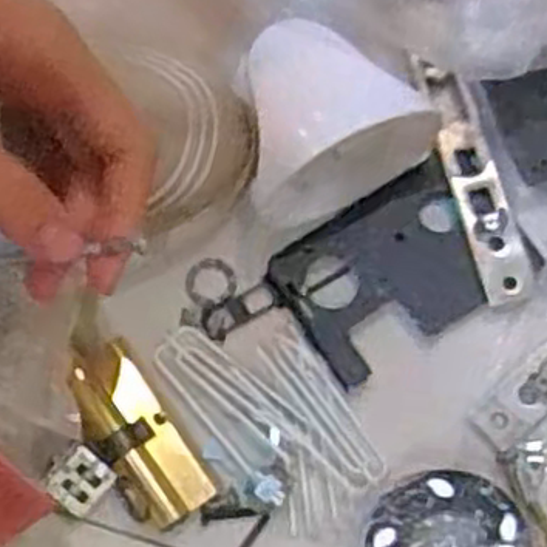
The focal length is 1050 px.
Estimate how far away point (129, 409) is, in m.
0.377
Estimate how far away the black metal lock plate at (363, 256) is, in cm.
39.8
